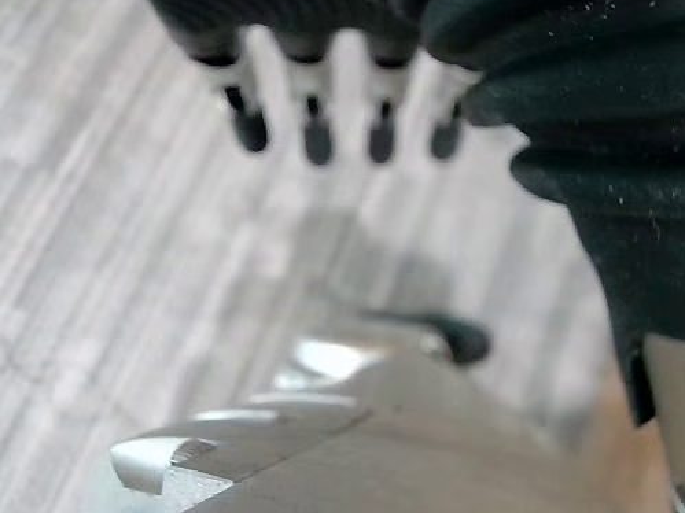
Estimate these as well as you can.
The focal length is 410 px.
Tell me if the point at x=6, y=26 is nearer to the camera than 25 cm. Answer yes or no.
No
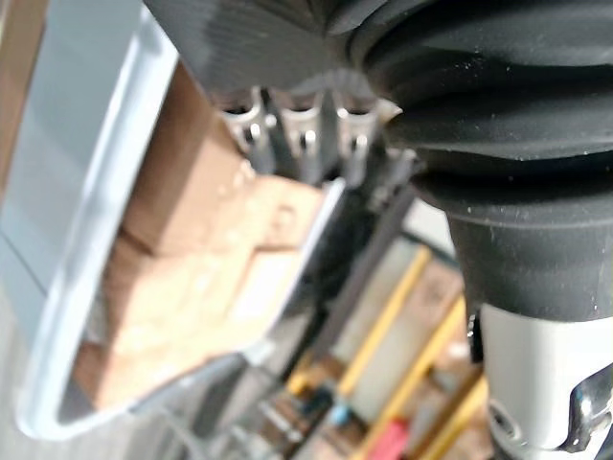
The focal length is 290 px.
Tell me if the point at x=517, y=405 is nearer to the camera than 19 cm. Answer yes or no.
Yes
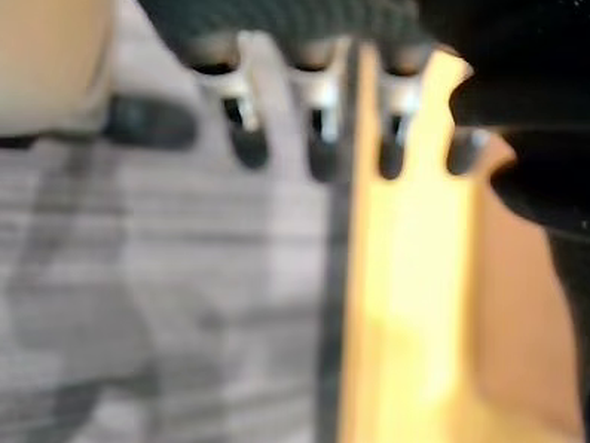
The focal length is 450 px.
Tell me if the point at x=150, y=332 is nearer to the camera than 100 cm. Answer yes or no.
Yes
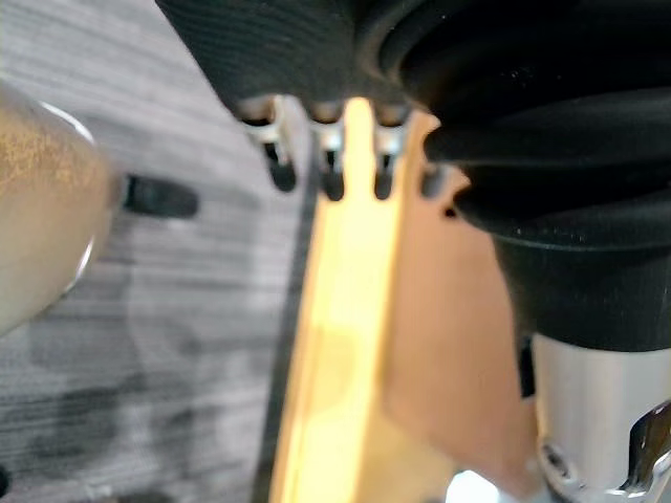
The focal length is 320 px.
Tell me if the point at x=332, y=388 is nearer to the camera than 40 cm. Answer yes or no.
No
